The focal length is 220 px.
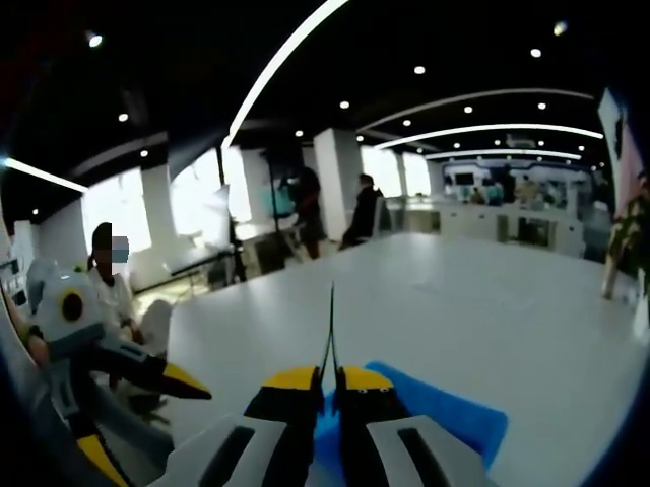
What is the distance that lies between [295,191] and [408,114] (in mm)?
2885

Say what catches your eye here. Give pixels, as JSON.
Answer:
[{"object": "tweezers", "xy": [331, 322]}]

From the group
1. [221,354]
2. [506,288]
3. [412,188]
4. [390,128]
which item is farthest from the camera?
[412,188]

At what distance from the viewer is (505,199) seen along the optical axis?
3.270 m

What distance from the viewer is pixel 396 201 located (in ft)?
5.573

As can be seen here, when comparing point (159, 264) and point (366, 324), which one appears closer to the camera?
point (366, 324)

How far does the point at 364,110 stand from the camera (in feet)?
9.815

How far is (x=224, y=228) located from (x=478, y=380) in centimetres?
84.6

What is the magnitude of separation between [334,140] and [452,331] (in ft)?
12.676

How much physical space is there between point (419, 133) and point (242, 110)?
3.677m

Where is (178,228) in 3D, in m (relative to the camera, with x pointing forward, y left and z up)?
(3.167, 2.658, 0.570)

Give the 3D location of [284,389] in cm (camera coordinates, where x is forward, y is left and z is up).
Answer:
(7.5, 1.7, -5.2)

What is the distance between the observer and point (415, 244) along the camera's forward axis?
2.943 feet

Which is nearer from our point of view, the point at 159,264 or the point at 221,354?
the point at 221,354

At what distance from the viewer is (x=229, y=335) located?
1.288 ft

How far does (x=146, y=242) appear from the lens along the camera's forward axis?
2877 mm

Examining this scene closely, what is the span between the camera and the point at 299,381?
0.268ft

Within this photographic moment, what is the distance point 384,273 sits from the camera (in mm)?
615
